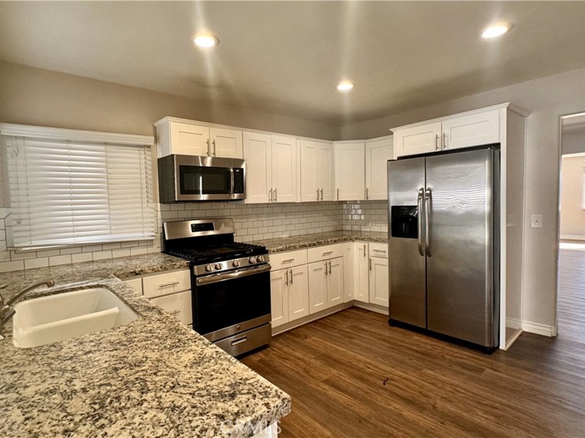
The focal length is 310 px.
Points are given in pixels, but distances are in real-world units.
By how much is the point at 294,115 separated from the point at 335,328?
2651mm

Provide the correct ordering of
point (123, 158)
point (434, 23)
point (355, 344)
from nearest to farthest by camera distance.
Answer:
point (434, 23) < point (123, 158) < point (355, 344)

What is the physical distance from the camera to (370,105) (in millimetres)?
3828

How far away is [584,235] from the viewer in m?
10.2

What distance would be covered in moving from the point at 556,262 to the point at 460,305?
1.05 meters

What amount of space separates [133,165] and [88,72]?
0.81 m

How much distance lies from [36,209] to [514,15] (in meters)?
3.53

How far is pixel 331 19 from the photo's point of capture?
1.94 m

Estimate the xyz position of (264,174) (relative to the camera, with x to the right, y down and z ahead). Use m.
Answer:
(-0.33, -0.50, 3.47)

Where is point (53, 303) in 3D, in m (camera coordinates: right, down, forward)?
(-1.31, 0.46, 1.58)

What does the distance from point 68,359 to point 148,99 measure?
102 inches

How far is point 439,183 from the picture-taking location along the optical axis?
3.16m

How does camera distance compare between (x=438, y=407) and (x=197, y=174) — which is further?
(x=197, y=174)

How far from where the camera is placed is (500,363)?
2828mm

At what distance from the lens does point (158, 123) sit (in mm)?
2832

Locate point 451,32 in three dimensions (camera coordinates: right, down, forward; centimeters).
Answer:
(103, -124, 221)

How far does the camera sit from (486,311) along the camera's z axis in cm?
301

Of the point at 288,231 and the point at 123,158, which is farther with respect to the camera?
the point at 288,231

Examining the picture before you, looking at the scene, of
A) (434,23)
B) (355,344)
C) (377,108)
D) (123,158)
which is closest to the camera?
(434,23)

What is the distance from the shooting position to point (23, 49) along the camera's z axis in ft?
6.42

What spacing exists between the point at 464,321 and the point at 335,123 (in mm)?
2964

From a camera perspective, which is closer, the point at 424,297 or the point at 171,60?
the point at 171,60

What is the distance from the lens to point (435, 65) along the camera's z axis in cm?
275
